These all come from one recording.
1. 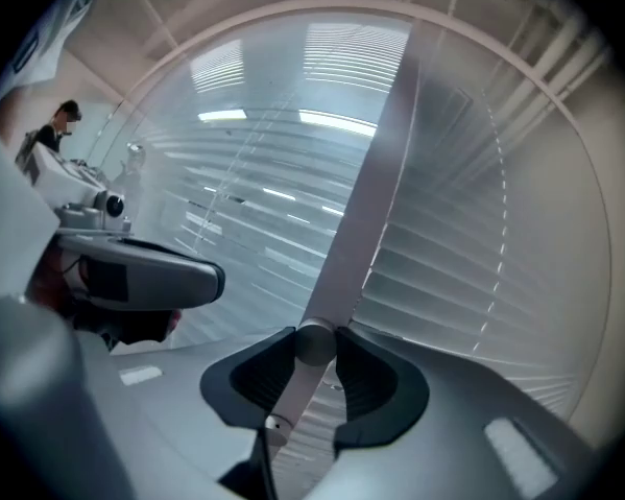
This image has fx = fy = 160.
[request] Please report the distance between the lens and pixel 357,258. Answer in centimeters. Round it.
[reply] roughly 11 cm
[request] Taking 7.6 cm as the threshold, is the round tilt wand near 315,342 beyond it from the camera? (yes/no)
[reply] yes
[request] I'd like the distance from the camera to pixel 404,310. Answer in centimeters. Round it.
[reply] roughly 14 cm
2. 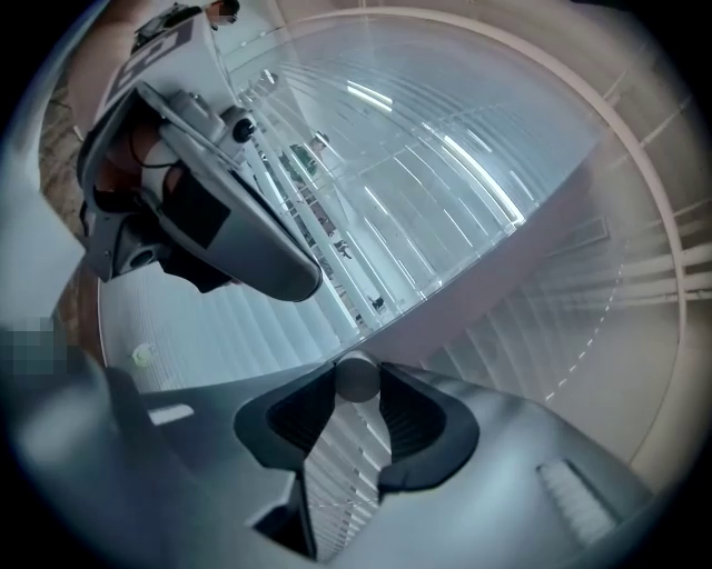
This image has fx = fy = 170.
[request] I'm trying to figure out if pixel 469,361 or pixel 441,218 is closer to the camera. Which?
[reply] pixel 469,361
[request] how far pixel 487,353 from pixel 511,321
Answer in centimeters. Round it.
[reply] roughly 4 cm
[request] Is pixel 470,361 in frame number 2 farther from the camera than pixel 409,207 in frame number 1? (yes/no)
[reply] no
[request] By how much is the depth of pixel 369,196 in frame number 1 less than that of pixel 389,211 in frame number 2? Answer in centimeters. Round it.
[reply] 6 cm
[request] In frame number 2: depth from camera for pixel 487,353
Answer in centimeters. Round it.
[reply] roughly 13 cm
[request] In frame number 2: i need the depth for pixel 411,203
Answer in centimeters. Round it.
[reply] roughly 17 cm
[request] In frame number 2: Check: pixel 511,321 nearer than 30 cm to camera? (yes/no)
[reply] yes
